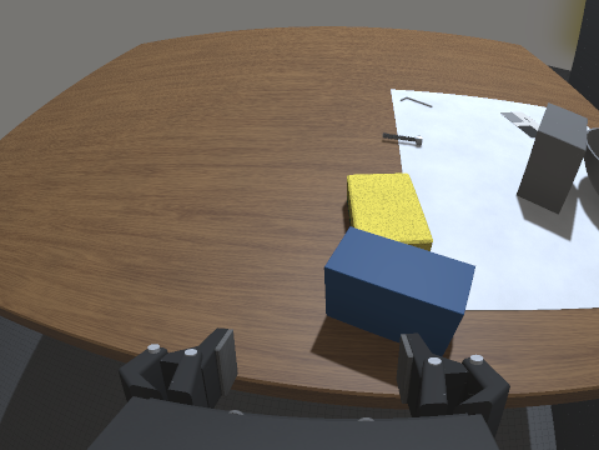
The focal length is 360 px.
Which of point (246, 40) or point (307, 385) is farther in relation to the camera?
point (246, 40)

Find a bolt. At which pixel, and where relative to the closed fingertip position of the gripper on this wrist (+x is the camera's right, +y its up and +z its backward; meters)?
(402, 138), offset (0.125, 0.166, -0.296)

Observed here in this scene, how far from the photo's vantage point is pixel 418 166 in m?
0.398

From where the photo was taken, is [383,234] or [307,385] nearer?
[307,385]

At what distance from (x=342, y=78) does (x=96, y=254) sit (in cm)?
52.4

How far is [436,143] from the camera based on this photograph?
17.20 inches

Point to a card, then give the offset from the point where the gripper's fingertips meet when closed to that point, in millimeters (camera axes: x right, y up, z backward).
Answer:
(523, 123), offset (353, 220, -340)

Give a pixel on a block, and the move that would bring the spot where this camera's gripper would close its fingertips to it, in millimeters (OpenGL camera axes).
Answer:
(396,289), offset (52, 15, -68)

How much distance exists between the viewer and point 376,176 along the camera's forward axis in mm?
337

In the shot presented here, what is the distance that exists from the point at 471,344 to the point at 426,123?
0.349 m

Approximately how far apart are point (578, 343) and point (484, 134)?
334 mm

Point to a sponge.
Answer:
(388,208)

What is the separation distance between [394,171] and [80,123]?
0.618 m

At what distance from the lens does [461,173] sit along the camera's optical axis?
384mm

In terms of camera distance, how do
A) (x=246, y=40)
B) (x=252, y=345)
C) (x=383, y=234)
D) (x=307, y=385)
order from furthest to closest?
(x=246, y=40) > (x=383, y=234) > (x=252, y=345) > (x=307, y=385)

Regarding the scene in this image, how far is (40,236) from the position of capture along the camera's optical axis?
360 mm

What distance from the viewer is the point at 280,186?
388 mm

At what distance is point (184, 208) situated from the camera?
1.227 ft

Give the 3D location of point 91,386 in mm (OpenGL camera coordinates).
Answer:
(-816, -621, -1122)

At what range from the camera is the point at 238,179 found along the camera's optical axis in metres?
0.405

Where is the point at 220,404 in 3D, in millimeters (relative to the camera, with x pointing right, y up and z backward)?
(-275, -604, -1081)
